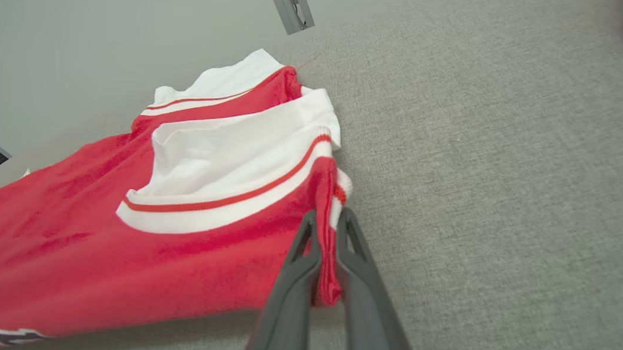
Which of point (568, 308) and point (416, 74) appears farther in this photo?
point (416, 74)

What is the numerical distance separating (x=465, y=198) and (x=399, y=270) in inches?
1.86

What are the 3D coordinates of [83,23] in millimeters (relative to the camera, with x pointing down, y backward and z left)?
(-338, -679, 509)

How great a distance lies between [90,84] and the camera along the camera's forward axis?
77.4 cm

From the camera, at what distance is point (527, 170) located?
5.25 inches

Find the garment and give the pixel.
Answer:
[123, 233]

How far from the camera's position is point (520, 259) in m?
0.11

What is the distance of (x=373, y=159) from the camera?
16.7cm

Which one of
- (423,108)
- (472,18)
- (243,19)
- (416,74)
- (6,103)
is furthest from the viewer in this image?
(6,103)

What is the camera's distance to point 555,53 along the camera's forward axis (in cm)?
17.9

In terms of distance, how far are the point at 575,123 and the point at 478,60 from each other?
0.266 feet

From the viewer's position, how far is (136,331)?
0.15 meters

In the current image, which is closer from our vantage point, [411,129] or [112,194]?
[411,129]

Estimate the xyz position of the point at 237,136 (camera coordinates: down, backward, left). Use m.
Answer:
(-0.025, -0.195, 0.048)

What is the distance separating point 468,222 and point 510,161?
0.04 meters

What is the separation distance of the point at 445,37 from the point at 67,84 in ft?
3.01

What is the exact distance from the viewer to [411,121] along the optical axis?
0.582 ft

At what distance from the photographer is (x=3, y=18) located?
666mm
